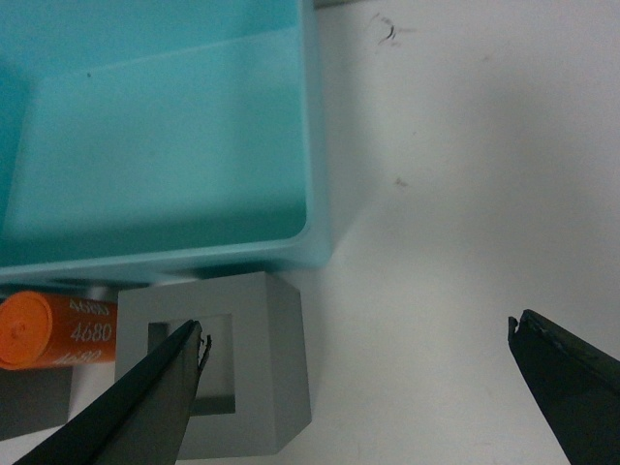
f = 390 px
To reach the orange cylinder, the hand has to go left.
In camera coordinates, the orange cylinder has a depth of 22cm.
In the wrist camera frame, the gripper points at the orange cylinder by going down.
